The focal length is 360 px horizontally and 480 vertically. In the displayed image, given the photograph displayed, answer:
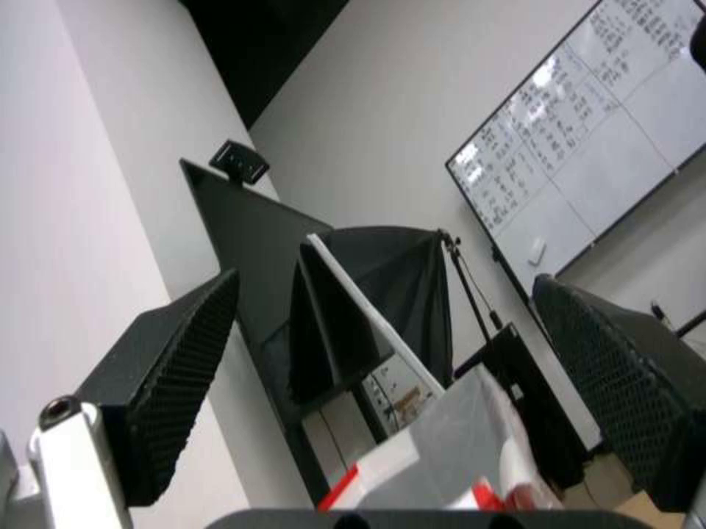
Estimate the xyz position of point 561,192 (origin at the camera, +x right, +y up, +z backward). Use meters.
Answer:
(1.288, 0.338, -2.228)

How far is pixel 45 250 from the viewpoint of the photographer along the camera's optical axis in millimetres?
1139

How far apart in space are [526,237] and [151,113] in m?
2.132

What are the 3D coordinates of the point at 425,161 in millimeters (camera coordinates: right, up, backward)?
(568, 631, -2909)

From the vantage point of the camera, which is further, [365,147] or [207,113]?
[365,147]

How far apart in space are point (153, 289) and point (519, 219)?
211.1 centimetres

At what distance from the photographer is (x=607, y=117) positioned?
2156 mm

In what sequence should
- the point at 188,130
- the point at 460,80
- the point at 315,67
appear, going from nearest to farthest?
the point at 188,130, the point at 460,80, the point at 315,67

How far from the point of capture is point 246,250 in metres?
1.006

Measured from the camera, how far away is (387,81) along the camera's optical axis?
3088 millimetres

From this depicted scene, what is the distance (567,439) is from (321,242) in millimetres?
2052

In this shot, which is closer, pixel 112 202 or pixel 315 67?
pixel 112 202

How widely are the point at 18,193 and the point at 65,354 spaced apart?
48.6 centimetres

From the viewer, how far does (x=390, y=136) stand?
3.043 metres

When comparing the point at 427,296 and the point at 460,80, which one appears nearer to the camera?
the point at 427,296

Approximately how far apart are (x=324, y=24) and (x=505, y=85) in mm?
1766

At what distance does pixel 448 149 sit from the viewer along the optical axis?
2840 millimetres

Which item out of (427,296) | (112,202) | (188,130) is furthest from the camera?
(188,130)

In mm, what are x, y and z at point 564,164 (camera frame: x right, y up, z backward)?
(1306, 472, -2226)

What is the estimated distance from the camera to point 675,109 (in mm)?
2043

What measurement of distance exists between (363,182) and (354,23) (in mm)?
1128

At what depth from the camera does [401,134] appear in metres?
3.007

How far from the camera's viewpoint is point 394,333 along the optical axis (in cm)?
123.2
